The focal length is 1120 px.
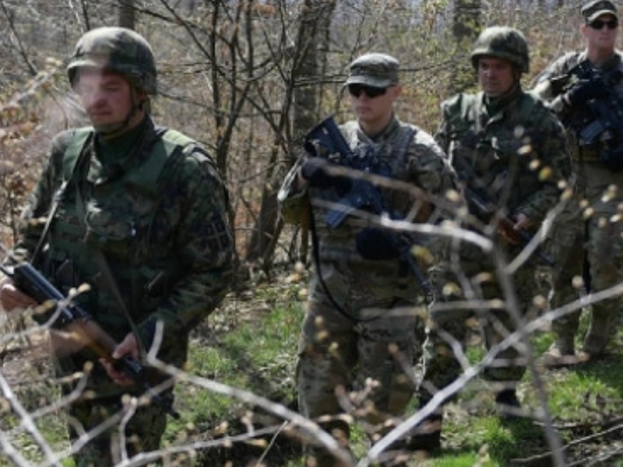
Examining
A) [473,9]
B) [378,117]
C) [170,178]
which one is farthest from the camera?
[473,9]

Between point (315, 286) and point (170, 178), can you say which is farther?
point (315, 286)

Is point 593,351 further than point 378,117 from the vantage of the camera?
Yes

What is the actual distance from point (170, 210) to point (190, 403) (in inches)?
113

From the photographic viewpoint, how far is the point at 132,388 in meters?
4.52

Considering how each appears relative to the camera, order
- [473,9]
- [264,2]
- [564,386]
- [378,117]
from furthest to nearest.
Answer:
[473,9] > [264,2] > [564,386] > [378,117]

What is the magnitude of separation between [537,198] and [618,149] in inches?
44.4

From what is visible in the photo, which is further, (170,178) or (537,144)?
(537,144)

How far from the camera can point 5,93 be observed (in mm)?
8239

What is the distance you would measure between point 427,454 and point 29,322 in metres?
2.37

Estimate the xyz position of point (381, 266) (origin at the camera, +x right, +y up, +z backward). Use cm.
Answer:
(34, -17, -548)

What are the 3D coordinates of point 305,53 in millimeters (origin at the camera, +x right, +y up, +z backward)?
(-50, 1419, -8910)

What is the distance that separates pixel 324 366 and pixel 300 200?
84 cm

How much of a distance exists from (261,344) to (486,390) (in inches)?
77.3

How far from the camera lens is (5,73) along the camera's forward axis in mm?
9055

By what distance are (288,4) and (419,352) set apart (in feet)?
11.7

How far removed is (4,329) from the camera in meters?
5.77

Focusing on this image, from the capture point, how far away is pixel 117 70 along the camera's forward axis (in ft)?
15.0

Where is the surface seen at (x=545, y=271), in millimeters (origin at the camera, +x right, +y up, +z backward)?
(1518, -251, -7258)

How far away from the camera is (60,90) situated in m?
8.26

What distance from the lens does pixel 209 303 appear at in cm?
460

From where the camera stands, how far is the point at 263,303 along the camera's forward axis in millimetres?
9373

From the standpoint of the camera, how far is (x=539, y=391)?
2.25 metres
